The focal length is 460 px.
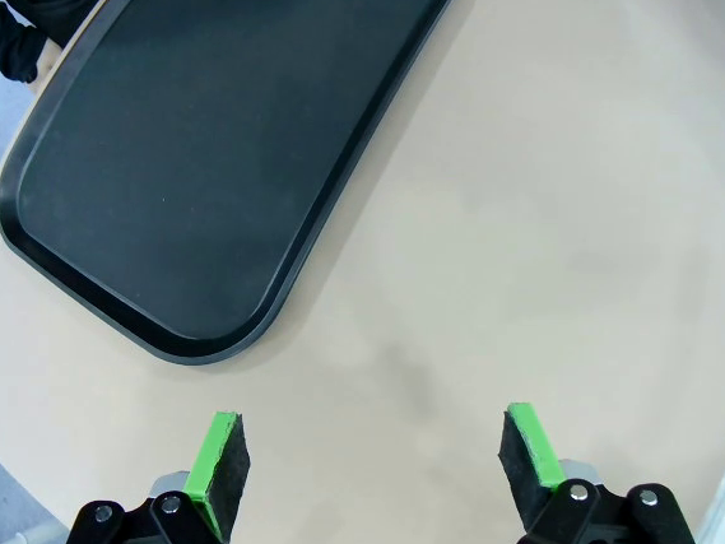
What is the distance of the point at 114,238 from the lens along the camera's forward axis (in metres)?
0.272

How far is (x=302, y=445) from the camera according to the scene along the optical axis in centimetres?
24.5

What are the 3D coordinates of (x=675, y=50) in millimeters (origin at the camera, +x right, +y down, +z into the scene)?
(233, -171, 261)

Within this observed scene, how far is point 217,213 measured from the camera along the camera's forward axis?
0.876ft

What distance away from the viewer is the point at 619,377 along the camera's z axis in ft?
0.765

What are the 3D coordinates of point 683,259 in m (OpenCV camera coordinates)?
(0.200, -0.010, 0.239)

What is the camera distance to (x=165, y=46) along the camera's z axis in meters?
0.294

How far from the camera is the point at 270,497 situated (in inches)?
9.50

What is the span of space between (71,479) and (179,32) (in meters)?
0.331

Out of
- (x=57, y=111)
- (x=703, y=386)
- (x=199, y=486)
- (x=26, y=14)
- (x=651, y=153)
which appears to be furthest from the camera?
(x=26, y=14)

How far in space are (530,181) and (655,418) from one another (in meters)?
0.162

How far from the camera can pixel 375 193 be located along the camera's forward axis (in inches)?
10.36

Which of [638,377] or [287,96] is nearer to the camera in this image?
[638,377]

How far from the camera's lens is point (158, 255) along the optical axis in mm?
267

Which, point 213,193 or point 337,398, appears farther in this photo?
point 213,193

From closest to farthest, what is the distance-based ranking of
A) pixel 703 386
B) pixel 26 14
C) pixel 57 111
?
pixel 703 386 → pixel 57 111 → pixel 26 14

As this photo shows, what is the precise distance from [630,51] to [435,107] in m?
0.156

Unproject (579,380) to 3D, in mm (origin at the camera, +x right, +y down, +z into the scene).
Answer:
(122, 60, 236)

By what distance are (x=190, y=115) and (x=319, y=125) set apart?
0.090 meters

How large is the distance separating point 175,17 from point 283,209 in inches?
7.56

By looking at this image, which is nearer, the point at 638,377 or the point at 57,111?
the point at 638,377

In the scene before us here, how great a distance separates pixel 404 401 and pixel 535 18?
26.9cm

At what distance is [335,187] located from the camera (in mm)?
254
